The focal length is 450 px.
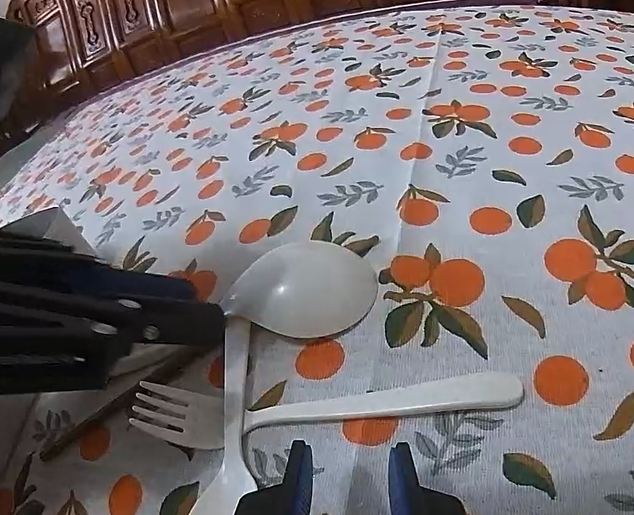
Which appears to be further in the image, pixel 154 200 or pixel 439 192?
pixel 154 200

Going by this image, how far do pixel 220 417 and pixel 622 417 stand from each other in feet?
0.514

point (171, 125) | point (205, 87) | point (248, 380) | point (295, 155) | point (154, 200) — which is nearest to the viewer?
point (248, 380)

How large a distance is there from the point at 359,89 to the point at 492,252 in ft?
0.779

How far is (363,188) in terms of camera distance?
26.2 cm

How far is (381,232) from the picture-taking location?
0.227m

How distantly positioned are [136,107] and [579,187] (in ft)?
1.968

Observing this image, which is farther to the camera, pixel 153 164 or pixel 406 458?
pixel 153 164

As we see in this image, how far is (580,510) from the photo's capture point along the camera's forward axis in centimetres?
10.6

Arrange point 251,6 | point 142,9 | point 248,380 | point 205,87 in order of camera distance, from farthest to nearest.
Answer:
point 142,9, point 251,6, point 205,87, point 248,380

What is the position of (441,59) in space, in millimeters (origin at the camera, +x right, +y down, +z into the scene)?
(113, -194, 392)

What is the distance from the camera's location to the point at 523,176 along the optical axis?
230mm

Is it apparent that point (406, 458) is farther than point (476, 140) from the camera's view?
No

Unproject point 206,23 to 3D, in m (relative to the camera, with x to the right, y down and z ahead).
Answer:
(-0.359, -0.769, 1.292)

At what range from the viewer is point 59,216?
0.262 meters

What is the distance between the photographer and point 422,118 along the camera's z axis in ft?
1.011

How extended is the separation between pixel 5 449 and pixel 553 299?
0.293 m

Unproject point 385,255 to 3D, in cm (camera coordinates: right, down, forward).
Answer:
(3.2, -0.1, 21.4)

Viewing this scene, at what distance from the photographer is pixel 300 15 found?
1195 mm

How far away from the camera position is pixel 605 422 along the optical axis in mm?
124

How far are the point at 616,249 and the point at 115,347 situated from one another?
0.676 feet

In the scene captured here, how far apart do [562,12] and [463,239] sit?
1.562 ft

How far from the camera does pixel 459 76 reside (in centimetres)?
35.0
